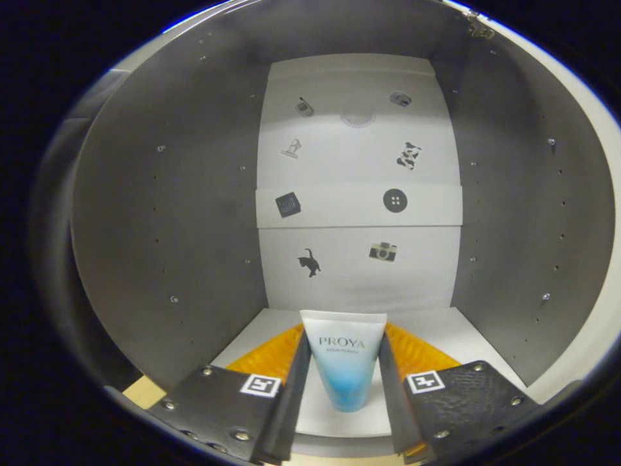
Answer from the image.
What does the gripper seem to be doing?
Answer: It seems to be holding or picking up a white and blue cosmetic item between its two fingers.
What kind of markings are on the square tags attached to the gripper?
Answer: The tags have black-and-white blocky patterns, like printed visual markers.
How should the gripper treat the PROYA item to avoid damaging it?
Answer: Hold it gently without squeezing hard.
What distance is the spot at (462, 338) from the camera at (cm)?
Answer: 18.9 centimetres
